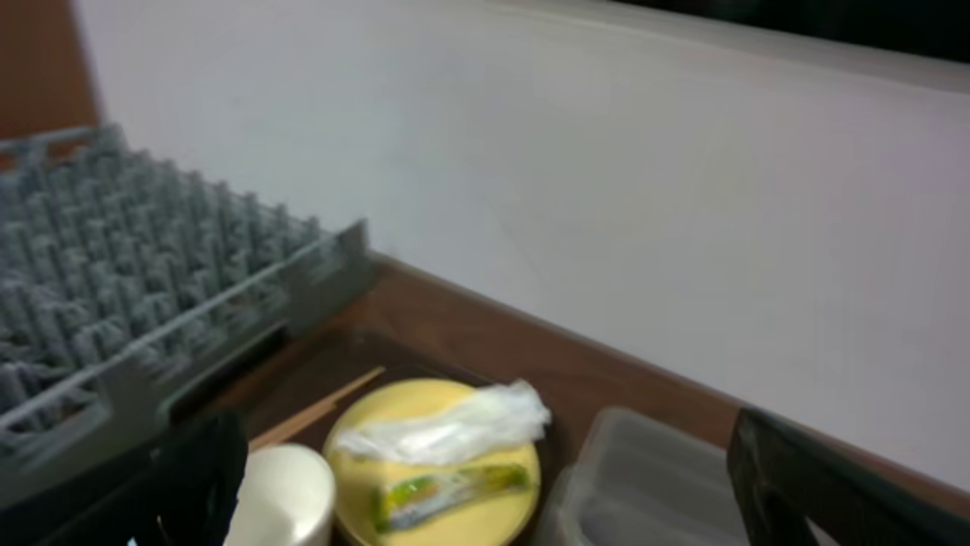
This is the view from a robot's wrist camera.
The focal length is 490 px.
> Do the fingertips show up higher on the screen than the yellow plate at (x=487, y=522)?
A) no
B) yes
B
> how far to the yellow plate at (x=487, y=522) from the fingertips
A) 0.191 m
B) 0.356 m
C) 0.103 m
B
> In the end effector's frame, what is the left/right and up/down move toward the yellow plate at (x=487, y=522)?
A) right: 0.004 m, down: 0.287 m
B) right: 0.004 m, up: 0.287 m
A
